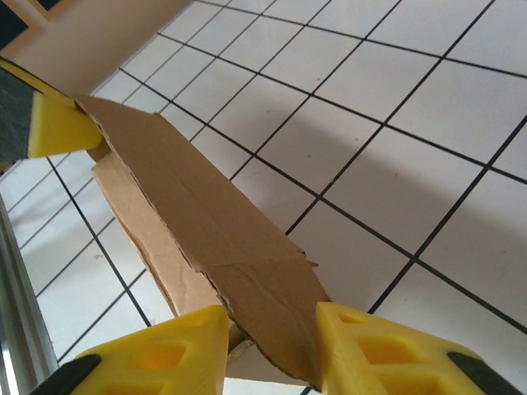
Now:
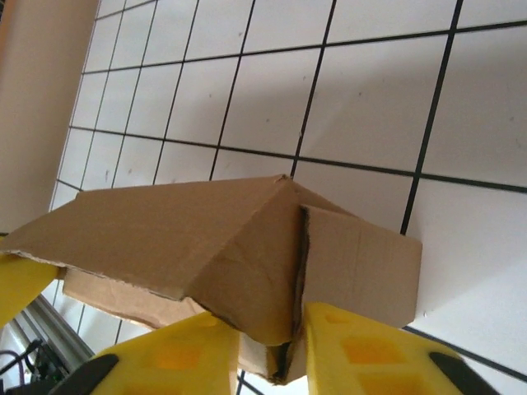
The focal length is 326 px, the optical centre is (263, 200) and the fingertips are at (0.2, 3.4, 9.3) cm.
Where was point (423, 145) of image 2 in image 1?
[428, 239]
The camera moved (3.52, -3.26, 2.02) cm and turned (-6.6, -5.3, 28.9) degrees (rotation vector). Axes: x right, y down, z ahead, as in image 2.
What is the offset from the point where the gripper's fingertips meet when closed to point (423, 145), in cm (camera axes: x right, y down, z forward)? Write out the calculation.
Match in image 1: (428, 239)
Lens distortion: small
Without the rotation = (428, 239) rotated by (6.6, 5.3, -28.9) degrees = (457, 106)
Disparity in y = 106 - 145 = -39 px
Pixels from centre = 106 - 200 = -94 px
Depth = (focal length * move down - pixels from centre * move ahead) / disparity = (326 * (-3.26) - (-94) * 2.02) / (-39) = (-1062.76 - (-189.88)) / (-39) = -872.88 / (-39) = 22.4 cm
Right of the camera ≈ 11.1 cm
Down from the camera ≈ -3.8 cm
Offset = (right, down, depth) - fingertips = (11.1, -3.8, 22.4) - (0.2, 3.4, 9.3) = (10.9, -7.2, 13.1) cm
If I closed now, would that point be between the fingertips? no
